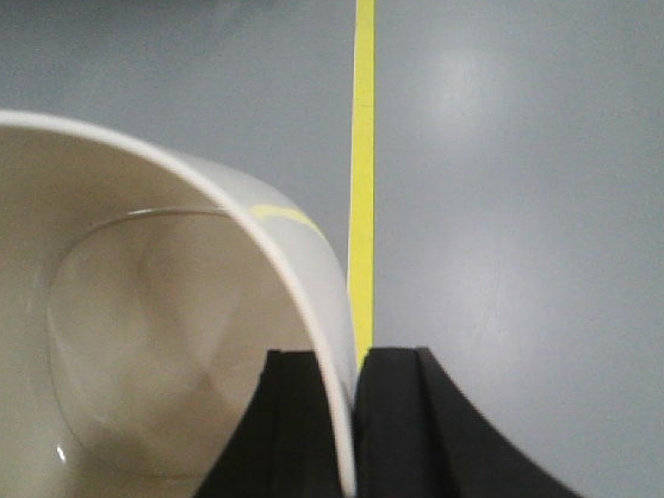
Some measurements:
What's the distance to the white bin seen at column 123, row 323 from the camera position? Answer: 0.20m.
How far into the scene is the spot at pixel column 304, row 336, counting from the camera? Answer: 0.19m.
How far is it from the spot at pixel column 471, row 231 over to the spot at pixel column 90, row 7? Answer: 1.16m.
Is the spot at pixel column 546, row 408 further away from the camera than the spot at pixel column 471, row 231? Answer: No.
